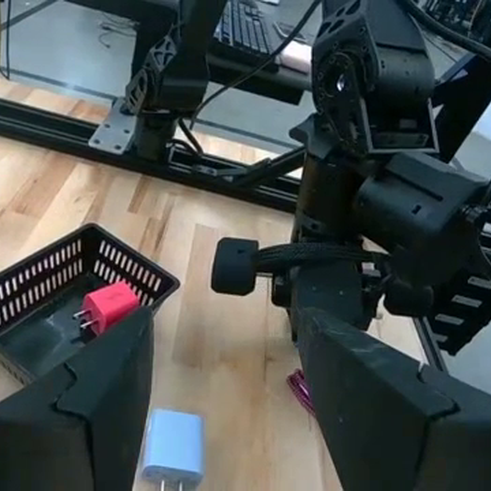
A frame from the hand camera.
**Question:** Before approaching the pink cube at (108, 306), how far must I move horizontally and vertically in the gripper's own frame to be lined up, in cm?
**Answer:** The in-plane displacement from the gripper axis to the pink cube at (108, 306) amounts to 8.0 cm to the left and 12.2 cm down.

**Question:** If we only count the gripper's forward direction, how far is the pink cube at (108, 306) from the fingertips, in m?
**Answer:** 0.248 m along the approach axis.

